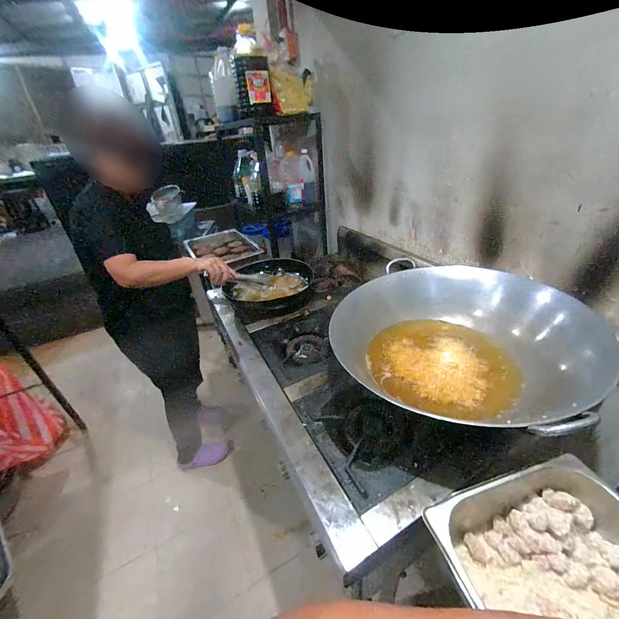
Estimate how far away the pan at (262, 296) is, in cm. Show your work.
Opposite edges: (222, 287), (313, 290)
Physical size ≈ 37.3 cm
Size in pixels = sqrt((313 - 222)^2 + (290 - 287)^2) = 91 px
Focal length ≈ 290 px
Depth = focal length * physical size / size in pixels = 290 * 37.3 / 91 = 118.9 cm
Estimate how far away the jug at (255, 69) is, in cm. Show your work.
Opposite edges: (244, 34), (254, 116)
Physical size ≈ 33.6 cm
Size in pixels = sqrt((254 - 244)^2 + (116 - 34)^2) = 83 px
Depth = focal length * physical size / size in pixels = 290 * 33.6 / 83 = 117.4 cm
